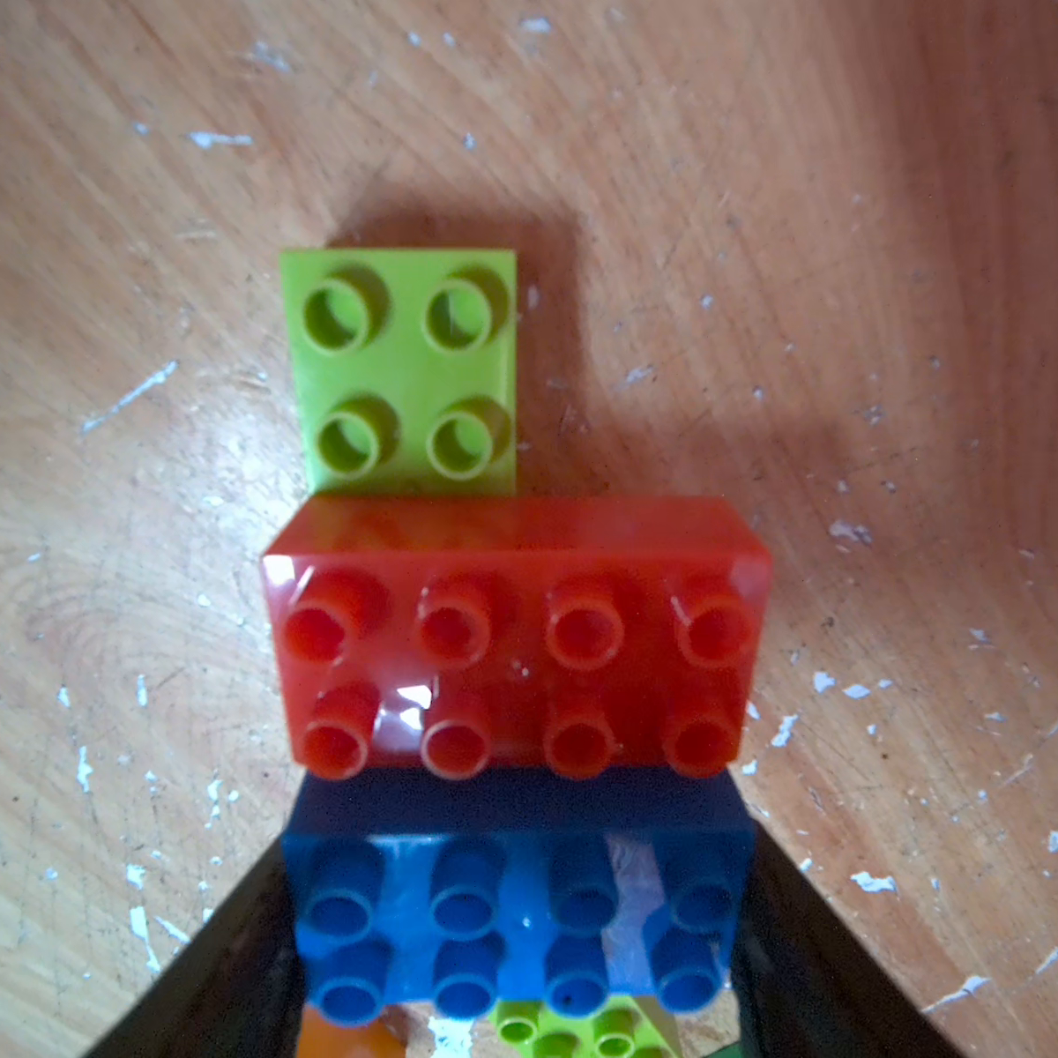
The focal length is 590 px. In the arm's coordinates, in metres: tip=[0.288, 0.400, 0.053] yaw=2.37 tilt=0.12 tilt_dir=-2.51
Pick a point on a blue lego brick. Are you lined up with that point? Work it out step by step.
Blue lego brick: at (514, 883)
Where the gripper would land: (524, 707)
Offset right in the picture: about -0.002 m
Offset up in the picture: about 0.009 m (measured parallel to the ground, though from here the point appears below the landing spot)
Picture right, in the arm's axes = (cos(yaw), sin(yaw)) = (cos(2.37), sin(2.37)) = (-0.717, 0.697)
Picture up, in the arm's axes = (-sin(yaw), cos(yaw)) = (-0.697, -0.717)
Move = offset right * picture right + offset up * picture up = -0.002 * (-0.717, 0.697) + 0.009 * (-0.697, -0.717) = (-0.005, -0.008) m
Goal = tip + move = (0.288, 0.400) + (-0.005, -0.008) = (0.283, 0.392) m
Distance to move = sqrt((-0.005)^2 + (-0.008)^2) = 0.009 m
Lined up (within 0.02 m)? 0.009 < 0.02, so yes
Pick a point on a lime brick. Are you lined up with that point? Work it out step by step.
Lime brick: at (402, 321)
Where the gripper would land: (524, 707)
Offset right in the picture: about -0.017 m
Offset up in the picture: about 0.075 m
Picture right, in the arm's axes = (cos(yaw), sin(yaw)) = (cos(2.37), sin(2.37)) = (-0.717, 0.697)
Picture up, in the arm's axes = (-sin(yaw), cos(yaw)) = (-0.697, -0.717)
Move = offset right * picture right + offset up * picture up = -0.017 * (-0.717, 0.697) + 0.075 * (-0.697, -0.717) = (-0.040, -0.066) m
Goal = tip + move = (0.288, 0.400) + (-0.040, -0.066) = (0.248, 0.334) m
Distance to move = sqrt((-0.040)^2 + (-0.066)^2) = 0.077 m
Lined up (within 0.02 m)? 0.077 >= 0.02, so no
